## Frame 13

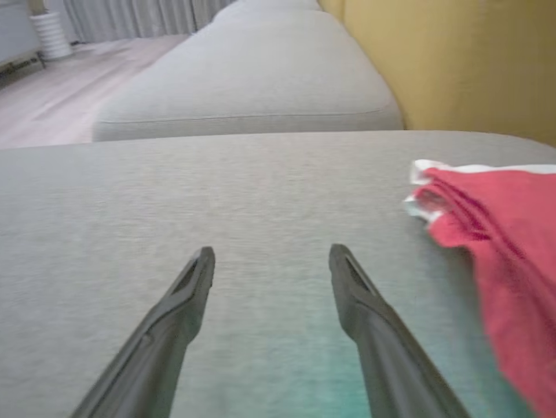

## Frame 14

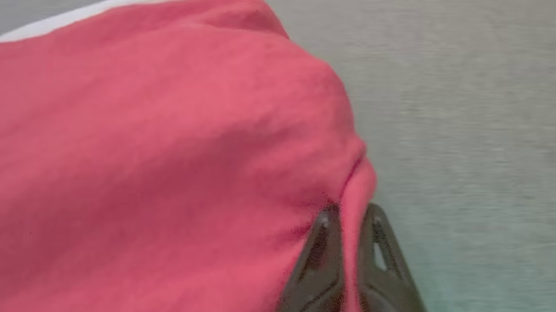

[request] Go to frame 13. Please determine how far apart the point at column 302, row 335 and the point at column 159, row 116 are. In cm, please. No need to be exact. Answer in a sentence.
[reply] The point at column 302, row 335 and the point at column 159, row 116 sit about 46 cm from each other.
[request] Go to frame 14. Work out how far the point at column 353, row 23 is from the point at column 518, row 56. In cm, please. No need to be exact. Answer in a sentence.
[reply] The estimated distance from the point at column 518, row 56 to the point at column 353, row 23 is 9 cm.
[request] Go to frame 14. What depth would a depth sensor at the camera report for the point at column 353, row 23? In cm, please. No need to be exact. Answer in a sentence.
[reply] By my estimate, the point at column 353, row 23 is 23 cm from the camera.
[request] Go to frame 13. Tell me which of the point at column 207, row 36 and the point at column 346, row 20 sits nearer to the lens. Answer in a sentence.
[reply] Of the point at column 207, row 36 and the point at column 346, row 20, nearest the camera position is the point at column 207, row 36.
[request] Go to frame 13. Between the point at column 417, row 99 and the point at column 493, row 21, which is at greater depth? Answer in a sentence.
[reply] Between the point at column 417, row 99 and the point at column 493, row 21, the greater distance from the camera belongs to the point at column 417, row 99.
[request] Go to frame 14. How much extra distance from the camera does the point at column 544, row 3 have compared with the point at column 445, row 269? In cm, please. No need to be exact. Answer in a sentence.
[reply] Depth-wise, the point at column 544, row 3 exceeds the point at column 445, row 269 by 10 cm.
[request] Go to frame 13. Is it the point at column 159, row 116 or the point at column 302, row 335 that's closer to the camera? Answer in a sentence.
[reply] Of the point at column 159, row 116 and the point at column 302, row 335, nearest the camera position is the point at column 302, row 335.
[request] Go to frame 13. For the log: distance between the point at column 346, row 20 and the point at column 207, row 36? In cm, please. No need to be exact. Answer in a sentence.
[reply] The distance of the point at column 346, row 20 from the point at column 207, row 36 is about 61 cm.
